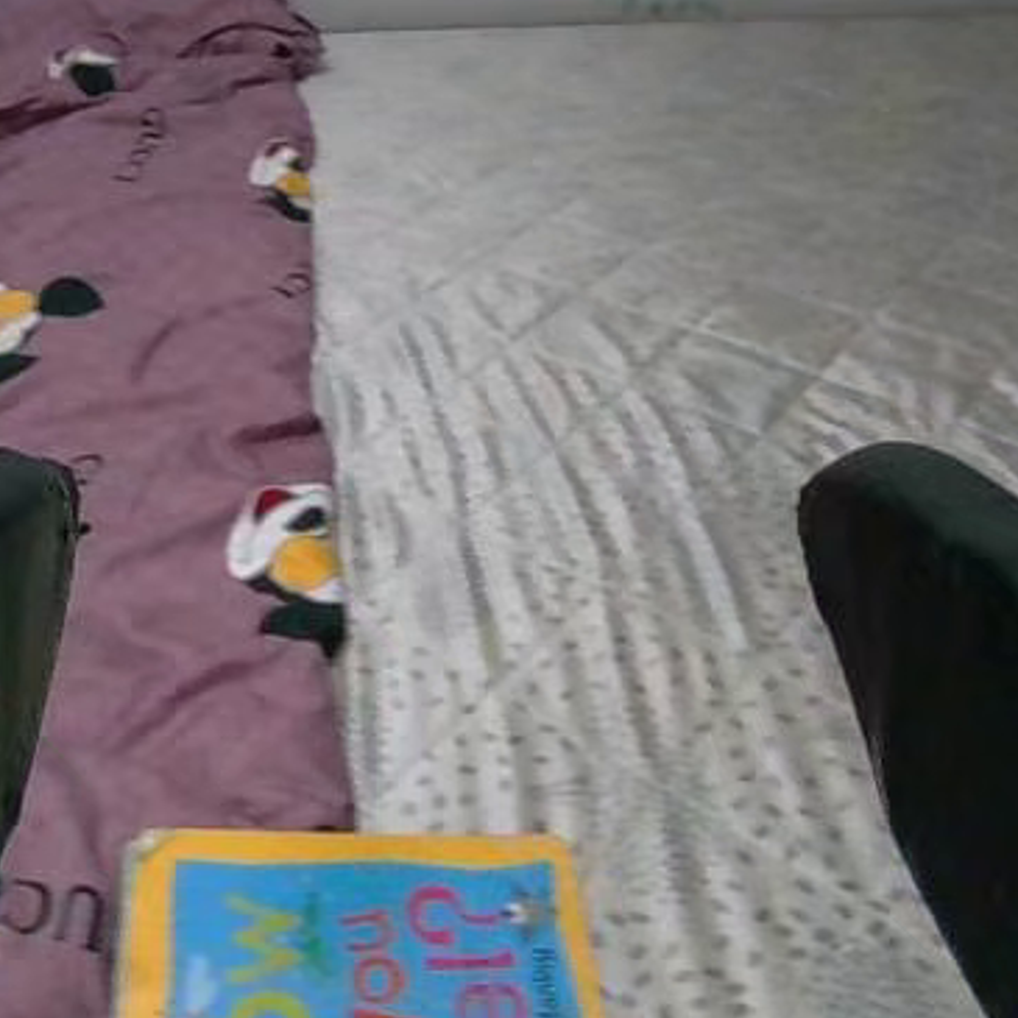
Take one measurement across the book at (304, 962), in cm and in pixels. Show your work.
True span ≈ 18.1 cm
Opposite edges: (121, 962), (592, 962)
Span in the image = 592 − 121 = 471 px
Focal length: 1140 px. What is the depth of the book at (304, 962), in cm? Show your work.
Distance from the camera = focal length × true span ÷ span in the image = 1140 × 18.1 ÷ 471 = 43.8 cm
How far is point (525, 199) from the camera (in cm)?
101.5
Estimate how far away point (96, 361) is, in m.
0.776
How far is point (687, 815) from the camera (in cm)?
50.9
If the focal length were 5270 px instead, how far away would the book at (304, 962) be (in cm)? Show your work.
Distance from the camera = focal length × true span ÷ span in the image = 5270 × 18.1 ÷ 471 = 202.5 cm
